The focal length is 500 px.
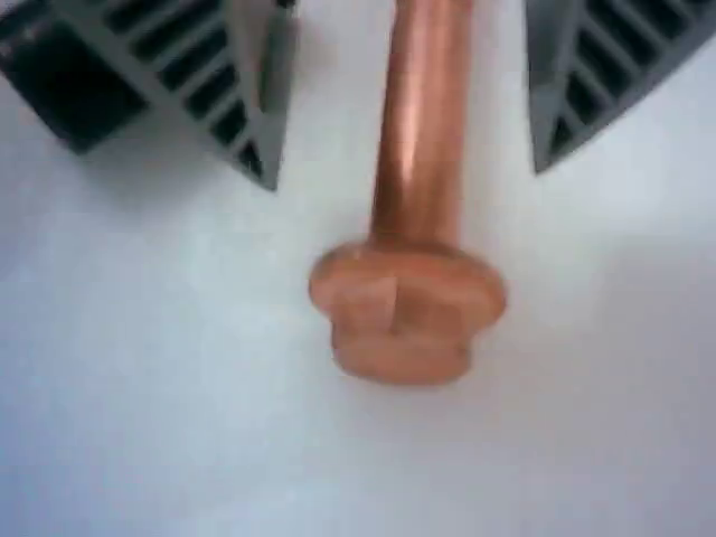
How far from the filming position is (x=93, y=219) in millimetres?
145

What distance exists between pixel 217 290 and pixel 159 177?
3.6cm

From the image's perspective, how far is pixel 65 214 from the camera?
0.472 ft

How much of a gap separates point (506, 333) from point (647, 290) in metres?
0.04

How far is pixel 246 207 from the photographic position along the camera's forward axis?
0.472 feet

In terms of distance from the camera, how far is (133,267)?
15.0 cm

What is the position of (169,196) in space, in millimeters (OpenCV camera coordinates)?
(-53, -20, 143)

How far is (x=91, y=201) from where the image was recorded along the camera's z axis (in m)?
0.14

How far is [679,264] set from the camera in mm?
151

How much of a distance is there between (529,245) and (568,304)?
2.4 centimetres

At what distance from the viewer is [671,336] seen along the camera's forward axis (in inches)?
6.25

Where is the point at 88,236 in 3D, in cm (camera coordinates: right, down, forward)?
(-7.7, -0.9, 14.6)

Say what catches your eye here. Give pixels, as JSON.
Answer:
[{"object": "copper bolt", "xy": [405, 308]}]

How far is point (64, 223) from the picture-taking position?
0.475 feet

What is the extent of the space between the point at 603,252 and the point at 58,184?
0.515 feet
